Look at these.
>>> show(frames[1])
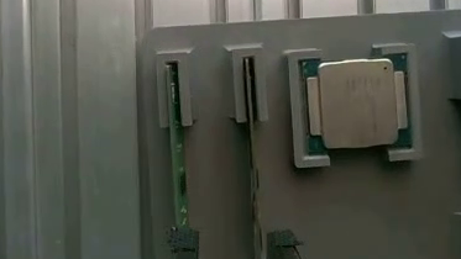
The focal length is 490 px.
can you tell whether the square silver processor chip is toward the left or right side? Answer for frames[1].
right
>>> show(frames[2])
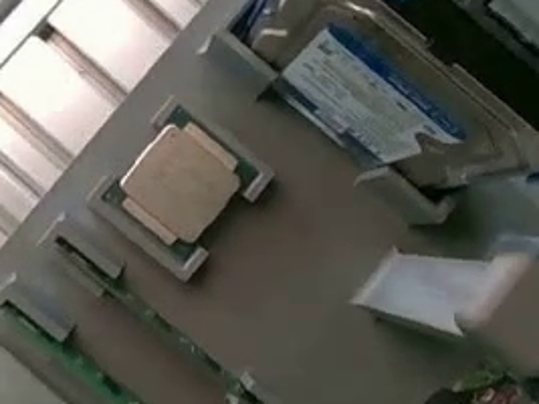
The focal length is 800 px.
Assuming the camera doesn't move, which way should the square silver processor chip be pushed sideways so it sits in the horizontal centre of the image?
right
